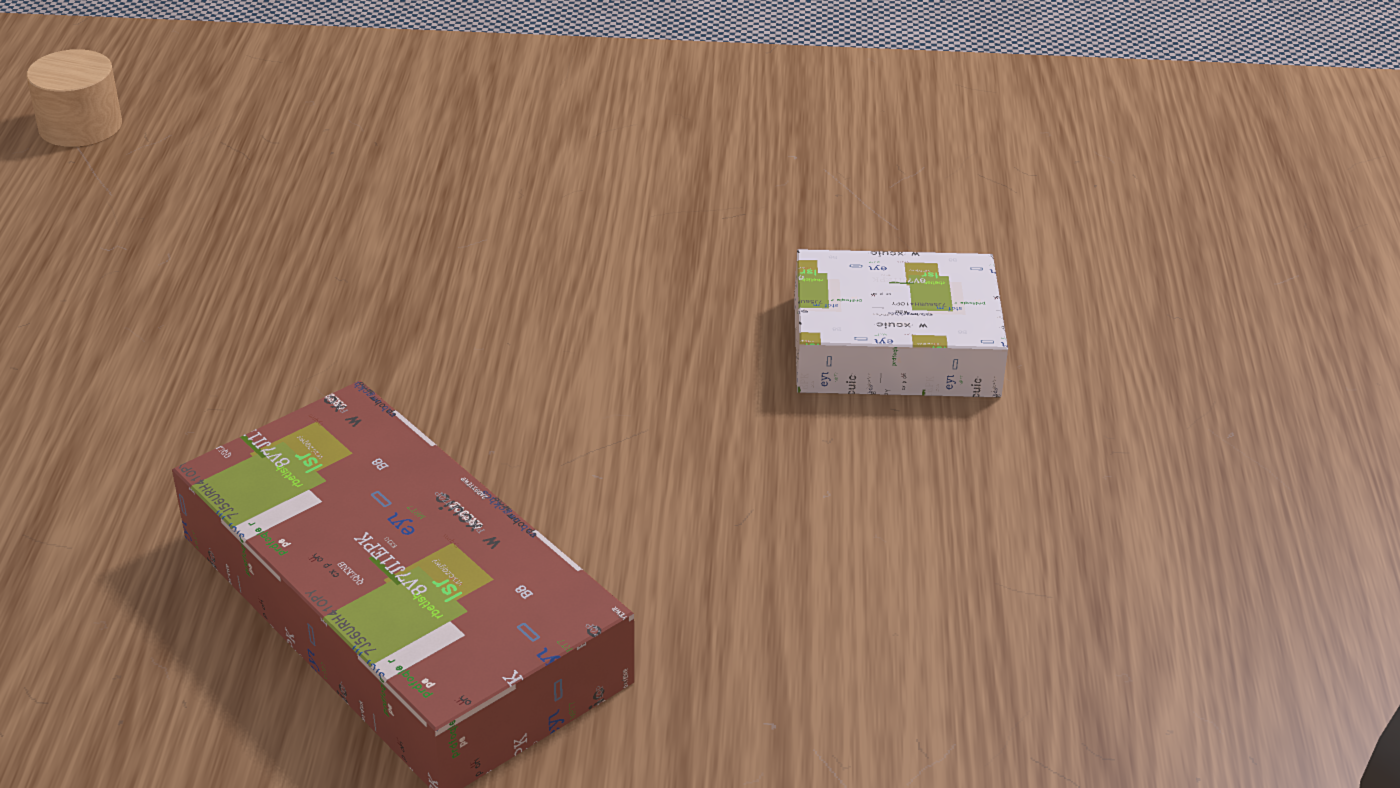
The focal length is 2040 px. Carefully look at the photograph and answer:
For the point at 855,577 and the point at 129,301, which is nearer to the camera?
the point at 855,577

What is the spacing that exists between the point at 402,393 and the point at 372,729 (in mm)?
196

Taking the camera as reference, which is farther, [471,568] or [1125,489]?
[1125,489]

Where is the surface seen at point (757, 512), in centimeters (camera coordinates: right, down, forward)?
(2.4, 4.8, 83.4)

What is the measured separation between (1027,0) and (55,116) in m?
2.141

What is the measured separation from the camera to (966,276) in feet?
3.011

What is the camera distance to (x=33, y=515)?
32.53 inches

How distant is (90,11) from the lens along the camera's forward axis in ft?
9.525

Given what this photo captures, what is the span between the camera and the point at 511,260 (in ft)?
3.186

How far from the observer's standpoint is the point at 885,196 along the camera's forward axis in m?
1.019

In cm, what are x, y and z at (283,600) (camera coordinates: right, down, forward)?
(-15.4, 7.7, 75.5)

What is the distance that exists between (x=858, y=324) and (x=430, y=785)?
291 mm

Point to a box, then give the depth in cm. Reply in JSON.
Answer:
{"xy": [406, 584], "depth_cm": 74.5}

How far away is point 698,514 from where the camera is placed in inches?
32.77

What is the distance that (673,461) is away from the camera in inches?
33.78

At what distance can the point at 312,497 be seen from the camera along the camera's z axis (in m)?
0.781

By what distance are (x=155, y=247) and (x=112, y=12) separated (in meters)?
2.066

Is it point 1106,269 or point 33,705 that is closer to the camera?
point 33,705
